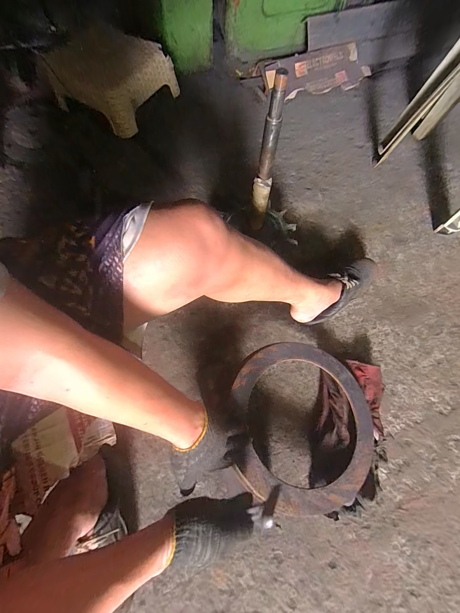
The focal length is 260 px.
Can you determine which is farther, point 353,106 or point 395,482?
point 353,106

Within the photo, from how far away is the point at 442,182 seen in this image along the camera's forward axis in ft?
3.32

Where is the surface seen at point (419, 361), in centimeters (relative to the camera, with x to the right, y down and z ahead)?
(52.7, 15.2, 73.9)

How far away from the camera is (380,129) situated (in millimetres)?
1114

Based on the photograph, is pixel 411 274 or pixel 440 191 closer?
pixel 411 274

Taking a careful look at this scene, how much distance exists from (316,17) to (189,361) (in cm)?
153.3

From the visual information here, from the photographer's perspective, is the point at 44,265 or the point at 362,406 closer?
the point at 44,265

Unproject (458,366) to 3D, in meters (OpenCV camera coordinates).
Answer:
(0.637, 0.167, 0.740)

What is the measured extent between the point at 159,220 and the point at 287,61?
4.079 feet

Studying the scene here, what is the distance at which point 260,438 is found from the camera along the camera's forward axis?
25.41 inches

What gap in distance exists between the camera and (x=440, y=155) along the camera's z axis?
3.518ft

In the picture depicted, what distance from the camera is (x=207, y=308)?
0.75 m

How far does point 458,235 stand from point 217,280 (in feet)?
3.23

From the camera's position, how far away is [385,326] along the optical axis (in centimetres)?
77.1

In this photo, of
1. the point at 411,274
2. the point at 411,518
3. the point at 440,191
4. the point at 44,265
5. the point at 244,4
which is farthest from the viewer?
the point at 244,4

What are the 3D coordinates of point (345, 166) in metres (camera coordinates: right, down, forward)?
(0.440, -0.534, 1.008)

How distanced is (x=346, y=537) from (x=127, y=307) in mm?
683

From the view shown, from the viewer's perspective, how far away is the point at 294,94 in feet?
3.72

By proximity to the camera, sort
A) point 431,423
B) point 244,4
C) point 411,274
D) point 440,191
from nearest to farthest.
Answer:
1. point 431,423
2. point 411,274
3. point 440,191
4. point 244,4

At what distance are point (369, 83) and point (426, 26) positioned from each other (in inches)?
16.59

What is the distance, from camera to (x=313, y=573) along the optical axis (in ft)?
1.83

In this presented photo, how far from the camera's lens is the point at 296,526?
23.07 inches

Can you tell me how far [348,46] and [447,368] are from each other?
4.441ft
